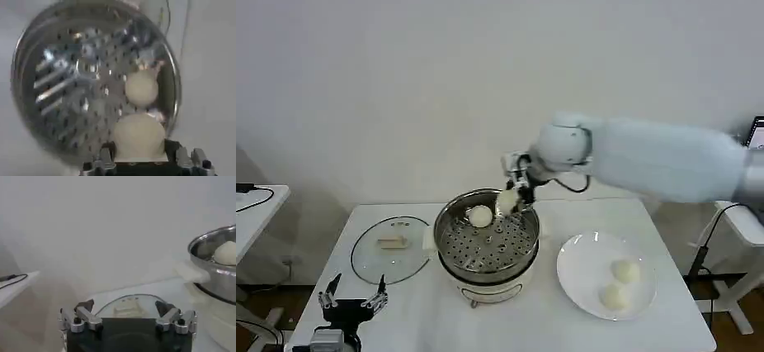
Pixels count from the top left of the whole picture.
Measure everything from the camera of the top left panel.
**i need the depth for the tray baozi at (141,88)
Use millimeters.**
362 mm

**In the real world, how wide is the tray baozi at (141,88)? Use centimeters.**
6.8 cm

